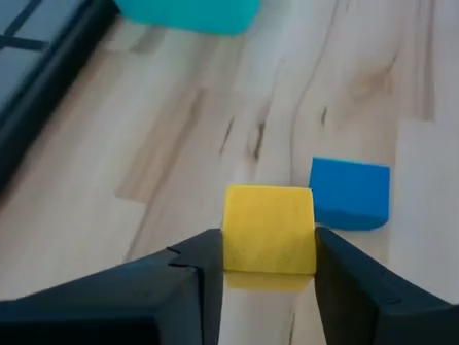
Input: Suppose a robot drags the blue cube at (x=350, y=184) a little to the left. Relative to the image, is that toward the centre or away from the centre? Answer in JSON.
Output: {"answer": "toward the centre"}
Input: Sorting objects by depth in ascending order, with depth measured from the camera, which comes last, the blue cube at (x=350, y=184) or the matte yellow cube at (x=268, y=211)? Answer in JSON.
Output: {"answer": "the blue cube"}
Input: If a flashlight at the matte yellow cube at (x=268, y=211) were aimed straight at the blue cube at (x=350, y=184), which way across the photo would its beam point, left or right? Answer in JSON.
Output: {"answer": "right"}
